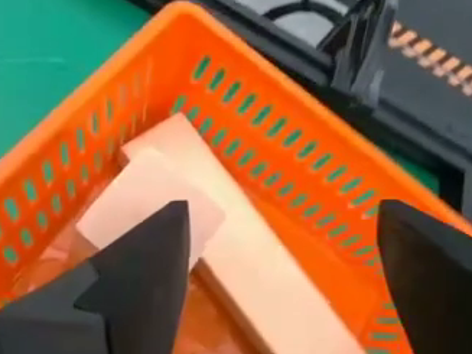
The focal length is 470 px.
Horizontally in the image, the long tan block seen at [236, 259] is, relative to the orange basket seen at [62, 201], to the right.
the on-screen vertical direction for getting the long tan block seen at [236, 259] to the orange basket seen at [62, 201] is up
